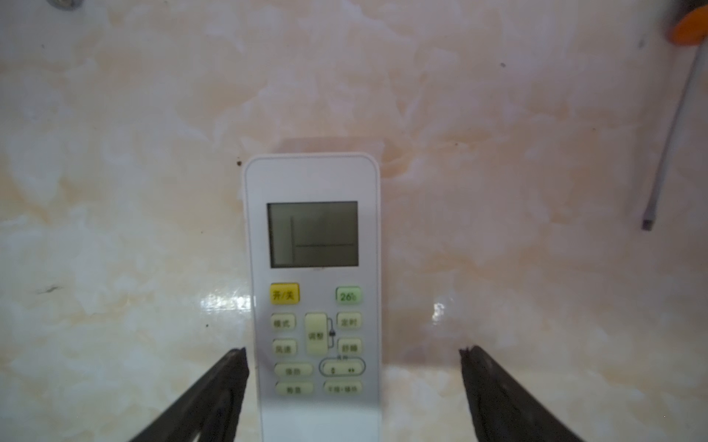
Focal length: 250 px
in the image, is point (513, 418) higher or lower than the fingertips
lower
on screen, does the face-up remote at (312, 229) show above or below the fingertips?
above
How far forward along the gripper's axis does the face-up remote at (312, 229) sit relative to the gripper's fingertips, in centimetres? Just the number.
2.6
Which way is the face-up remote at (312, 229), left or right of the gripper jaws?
left
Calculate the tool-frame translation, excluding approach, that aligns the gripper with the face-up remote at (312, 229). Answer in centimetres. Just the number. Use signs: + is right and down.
(-1.5, -4.0)
